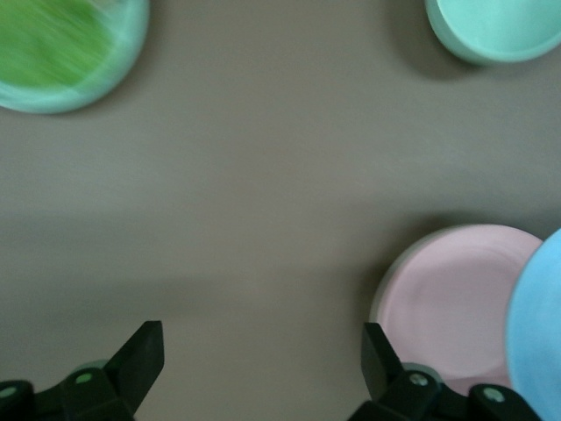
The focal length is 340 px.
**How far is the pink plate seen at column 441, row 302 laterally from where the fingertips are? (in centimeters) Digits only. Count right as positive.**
+16.5

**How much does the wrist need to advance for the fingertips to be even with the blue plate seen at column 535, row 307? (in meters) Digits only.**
0.093

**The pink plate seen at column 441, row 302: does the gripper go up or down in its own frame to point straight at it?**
down

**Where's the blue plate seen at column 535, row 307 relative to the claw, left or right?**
right

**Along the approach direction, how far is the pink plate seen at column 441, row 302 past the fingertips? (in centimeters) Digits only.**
16.4

